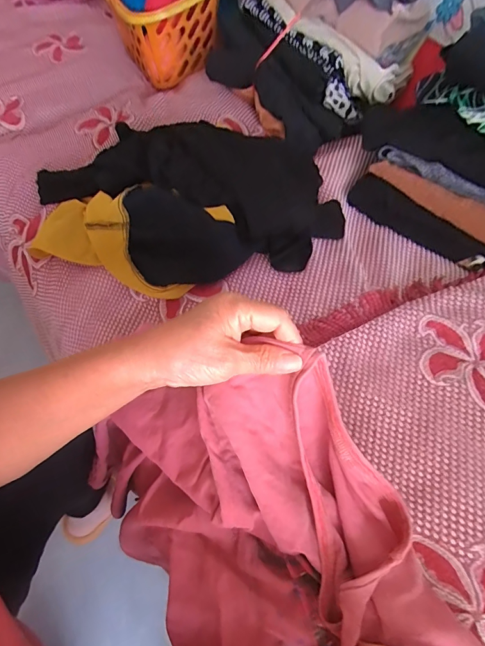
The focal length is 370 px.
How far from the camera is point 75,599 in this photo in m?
0.592

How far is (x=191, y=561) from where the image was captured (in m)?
0.310

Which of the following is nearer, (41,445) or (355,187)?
(41,445)

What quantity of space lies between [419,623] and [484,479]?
14.7 centimetres

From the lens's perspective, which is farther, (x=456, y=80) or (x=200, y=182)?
(x=456, y=80)

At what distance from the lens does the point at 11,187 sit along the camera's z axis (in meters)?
0.671

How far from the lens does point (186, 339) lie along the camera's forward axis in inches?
10.15

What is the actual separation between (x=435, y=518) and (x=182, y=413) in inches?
9.39

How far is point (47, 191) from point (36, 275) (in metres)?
0.145

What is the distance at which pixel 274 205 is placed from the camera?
51.6 centimetres

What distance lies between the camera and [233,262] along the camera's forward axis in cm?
50.8

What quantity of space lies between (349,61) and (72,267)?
51.5cm

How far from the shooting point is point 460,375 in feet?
1.352

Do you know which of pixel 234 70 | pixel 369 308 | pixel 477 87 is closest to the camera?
pixel 369 308

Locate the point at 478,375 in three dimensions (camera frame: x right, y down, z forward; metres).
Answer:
(0.231, 0.062, 0.417)

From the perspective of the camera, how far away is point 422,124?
2.067 ft

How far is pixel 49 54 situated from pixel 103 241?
79.6 centimetres

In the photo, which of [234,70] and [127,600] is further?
[234,70]

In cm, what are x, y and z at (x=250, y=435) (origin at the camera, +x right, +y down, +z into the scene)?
(0.4, 9.1, 28.1)

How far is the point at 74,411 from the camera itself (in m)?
0.277

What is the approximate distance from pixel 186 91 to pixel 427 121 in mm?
453

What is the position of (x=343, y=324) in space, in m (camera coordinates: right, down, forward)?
(0.107, 0.010, 0.449)

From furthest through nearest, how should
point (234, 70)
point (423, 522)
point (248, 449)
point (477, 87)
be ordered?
1. point (234, 70)
2. point (477, 87)
3. point (423, 522)
4. point (248, 449)
